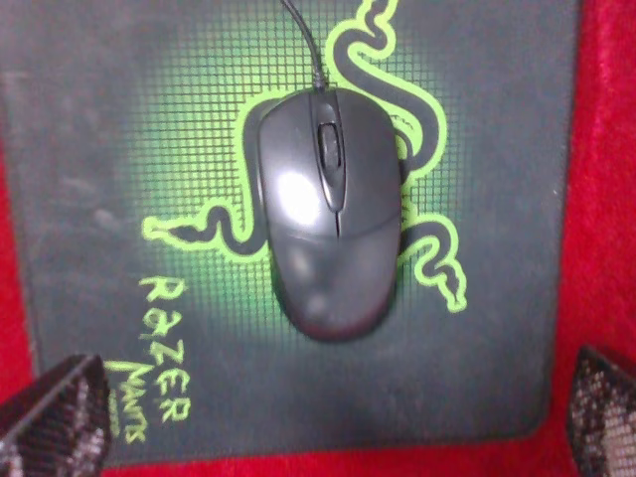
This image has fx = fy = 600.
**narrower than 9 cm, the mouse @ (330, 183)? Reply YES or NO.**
YES.

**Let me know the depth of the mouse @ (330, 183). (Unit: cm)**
24.3 cm.

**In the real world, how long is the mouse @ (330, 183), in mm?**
113 mm.

